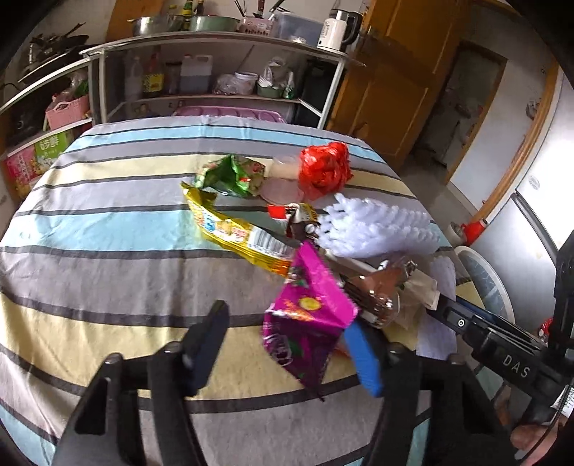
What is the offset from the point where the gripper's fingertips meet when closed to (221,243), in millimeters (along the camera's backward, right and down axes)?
(-19, -43, -37)

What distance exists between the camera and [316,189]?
210 millimetres

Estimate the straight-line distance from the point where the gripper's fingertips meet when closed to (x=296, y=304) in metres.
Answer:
0.035

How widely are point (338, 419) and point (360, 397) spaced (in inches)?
0.81

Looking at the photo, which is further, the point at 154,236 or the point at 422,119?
the point at 422,119

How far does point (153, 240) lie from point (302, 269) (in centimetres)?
11.7

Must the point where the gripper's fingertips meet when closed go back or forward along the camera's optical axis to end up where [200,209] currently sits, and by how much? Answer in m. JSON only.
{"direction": "forward", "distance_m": 0.019}

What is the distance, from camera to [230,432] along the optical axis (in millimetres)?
83

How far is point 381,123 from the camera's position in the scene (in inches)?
45.13

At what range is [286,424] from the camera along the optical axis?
92 millimetres

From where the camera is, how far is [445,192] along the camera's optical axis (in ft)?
6.221

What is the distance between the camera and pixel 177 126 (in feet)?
0.940

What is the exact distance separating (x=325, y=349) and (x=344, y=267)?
0.154ft

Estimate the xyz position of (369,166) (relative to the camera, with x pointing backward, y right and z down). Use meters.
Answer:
(-0.331, 0.142, -0.133)

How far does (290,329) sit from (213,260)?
0.083 m

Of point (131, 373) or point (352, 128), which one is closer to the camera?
point (131, 373)

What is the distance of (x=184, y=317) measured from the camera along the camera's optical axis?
4.76 inches

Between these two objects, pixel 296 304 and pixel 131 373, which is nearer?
pixel 131 373

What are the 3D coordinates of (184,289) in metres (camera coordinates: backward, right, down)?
(-0.133, -0.065, 0.028)

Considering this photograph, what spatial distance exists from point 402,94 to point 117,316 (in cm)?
157.2

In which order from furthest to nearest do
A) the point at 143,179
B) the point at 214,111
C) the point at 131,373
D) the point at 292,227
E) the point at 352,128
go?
the point at 352,128 → the point at 214,111 → the point at 143,179 → the point at 292,227 → the point at 131,373

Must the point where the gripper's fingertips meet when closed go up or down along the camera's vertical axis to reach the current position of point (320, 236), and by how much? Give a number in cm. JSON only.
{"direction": "up", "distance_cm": 4.1}

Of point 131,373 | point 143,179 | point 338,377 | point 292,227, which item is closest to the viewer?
point 131,373

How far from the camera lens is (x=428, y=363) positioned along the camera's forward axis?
63 millimetres

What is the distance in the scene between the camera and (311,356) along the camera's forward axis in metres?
0.095

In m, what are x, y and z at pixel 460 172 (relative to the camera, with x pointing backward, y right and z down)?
(-1.827, 2.035, -0.857)

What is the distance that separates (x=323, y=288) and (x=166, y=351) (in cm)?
7.3
